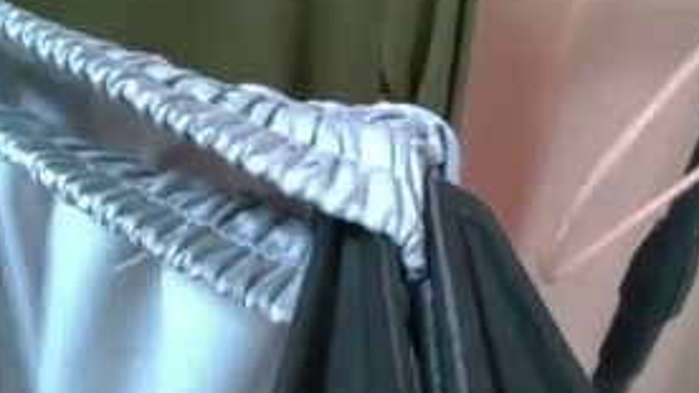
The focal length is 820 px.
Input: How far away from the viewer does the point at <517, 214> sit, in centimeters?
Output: 68.2 cm.
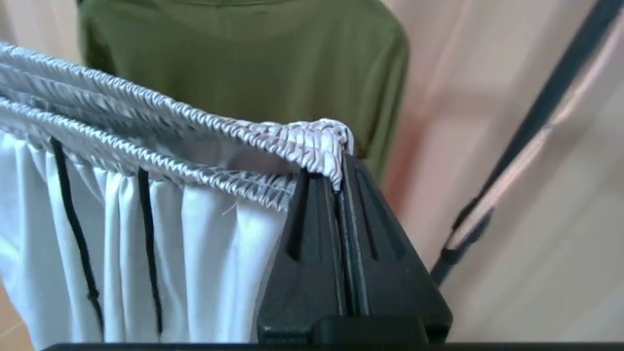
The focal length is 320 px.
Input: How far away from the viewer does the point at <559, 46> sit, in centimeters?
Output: 41.1 cm.
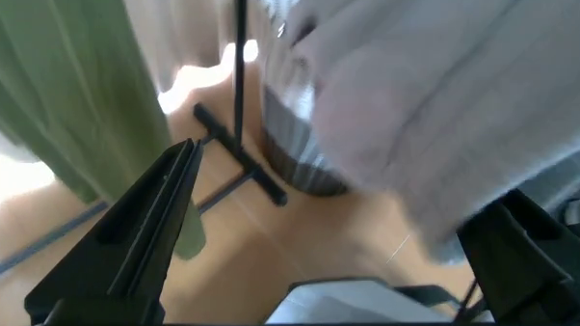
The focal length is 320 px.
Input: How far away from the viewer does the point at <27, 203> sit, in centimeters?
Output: 64.2 cm.
